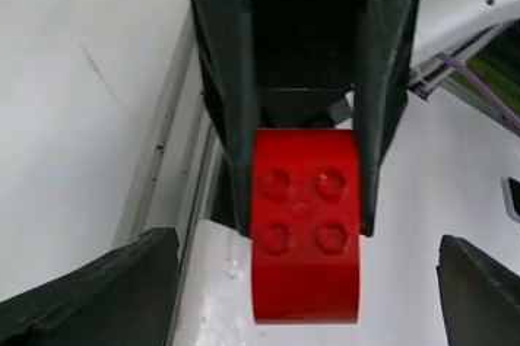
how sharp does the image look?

a bit soft and blurry

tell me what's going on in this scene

a red toy brick with four round studs is between two dark gripper fingers that come down from the top of the view. the surfaces behind it are mostly white or pale grey, with some metal-looking strips on the left. dark gripper parts also show at the left and right edges, and there's a bit of green and a purplish cable at the upper right.

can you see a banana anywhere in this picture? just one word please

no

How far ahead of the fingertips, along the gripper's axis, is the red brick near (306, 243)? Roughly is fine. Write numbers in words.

Ten millimetres.

